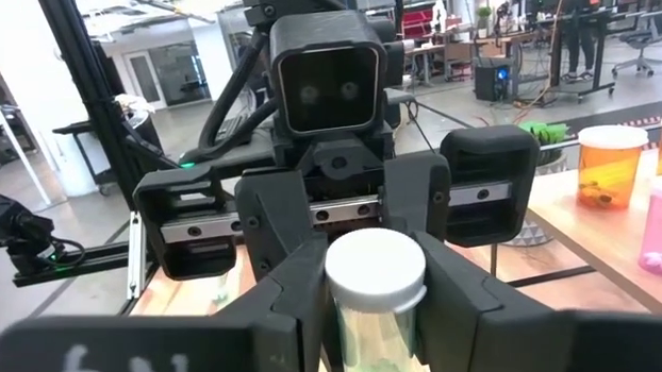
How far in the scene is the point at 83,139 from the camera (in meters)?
3.555

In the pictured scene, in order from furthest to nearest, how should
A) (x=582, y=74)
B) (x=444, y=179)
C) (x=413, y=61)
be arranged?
(x=413, y=61)
(x=582, y=74)
(x=444, y=179)

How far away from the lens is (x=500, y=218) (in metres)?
0.182

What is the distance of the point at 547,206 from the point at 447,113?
418.2 centimetres

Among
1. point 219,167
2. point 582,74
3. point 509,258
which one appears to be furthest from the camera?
point 582,74

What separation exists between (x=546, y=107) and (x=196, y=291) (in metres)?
4.212

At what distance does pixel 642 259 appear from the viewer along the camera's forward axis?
23.2 centimetres

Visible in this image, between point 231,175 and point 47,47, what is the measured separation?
4383mm

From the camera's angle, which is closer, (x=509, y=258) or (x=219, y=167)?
(x=219, y=167)

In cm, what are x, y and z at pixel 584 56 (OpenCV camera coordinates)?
(289.8, -147.8, 389.0)

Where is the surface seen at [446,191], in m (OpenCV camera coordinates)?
(0.048, 0.002, 0.144)

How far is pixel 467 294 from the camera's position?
6.7 cm

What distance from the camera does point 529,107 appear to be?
12.522ft

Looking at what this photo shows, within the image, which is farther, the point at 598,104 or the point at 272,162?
the point at 598,104

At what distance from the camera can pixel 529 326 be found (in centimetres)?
5.0

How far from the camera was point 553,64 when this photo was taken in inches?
155.94

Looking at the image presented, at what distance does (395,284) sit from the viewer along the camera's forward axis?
80 mm

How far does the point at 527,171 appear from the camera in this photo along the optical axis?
165mm

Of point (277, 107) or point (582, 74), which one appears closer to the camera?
point (277, 107)

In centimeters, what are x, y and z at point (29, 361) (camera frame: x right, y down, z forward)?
(-3.1, 1.8, 3.5)

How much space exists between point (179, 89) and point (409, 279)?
5.377m

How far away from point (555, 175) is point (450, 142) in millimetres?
281

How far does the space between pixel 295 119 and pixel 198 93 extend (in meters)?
5.268
